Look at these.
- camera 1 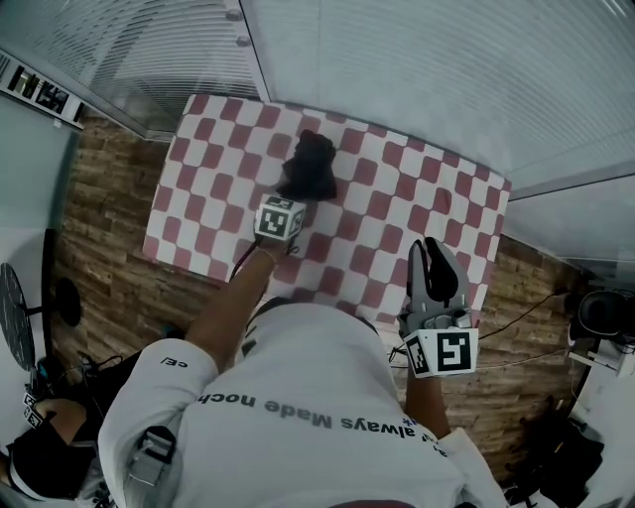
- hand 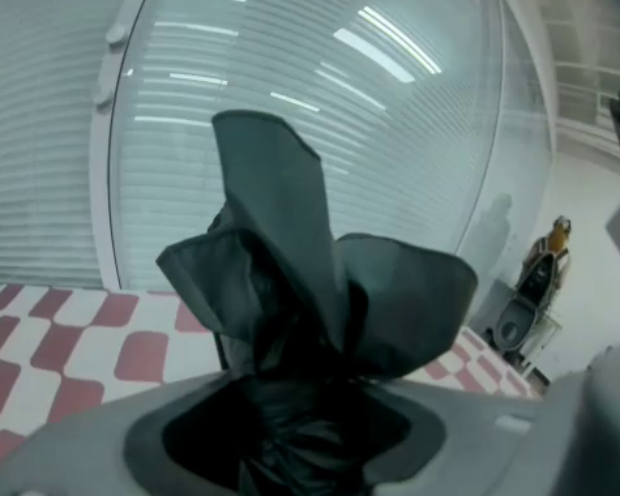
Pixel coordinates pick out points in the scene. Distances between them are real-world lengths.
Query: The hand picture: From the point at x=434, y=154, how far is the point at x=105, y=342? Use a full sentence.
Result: The vector from the point at x=434, y=154 to the point at x=105, y=342 has a length of 91 centimeters.
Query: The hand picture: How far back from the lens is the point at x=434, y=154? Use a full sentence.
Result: Relative to the camera, the point at x=434, y=154 sits at a depth of 58 centimeters.
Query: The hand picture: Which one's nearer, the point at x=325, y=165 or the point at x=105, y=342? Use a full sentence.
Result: Of the point at x=325, y=165 and the point at x=105, y=342, the camera is closer to the point at x=105, y=342.
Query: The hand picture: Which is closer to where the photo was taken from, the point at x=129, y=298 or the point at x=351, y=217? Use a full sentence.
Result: Of the point at x=129, y=298 and the point at x=351, y=217, the shallower in depth is the point at x=129, y=298.
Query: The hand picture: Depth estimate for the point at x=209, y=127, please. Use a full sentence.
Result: The picture puts the point at x=209, y=127 at a depth of 30 centimeters.
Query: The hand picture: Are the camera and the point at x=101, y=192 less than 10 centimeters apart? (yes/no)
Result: no
